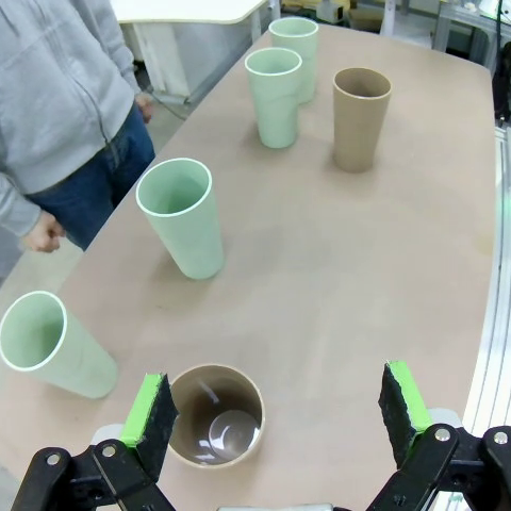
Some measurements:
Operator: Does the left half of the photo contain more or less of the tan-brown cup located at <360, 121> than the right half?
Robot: Less
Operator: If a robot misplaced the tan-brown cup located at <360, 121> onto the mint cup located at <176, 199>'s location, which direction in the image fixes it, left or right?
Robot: Right
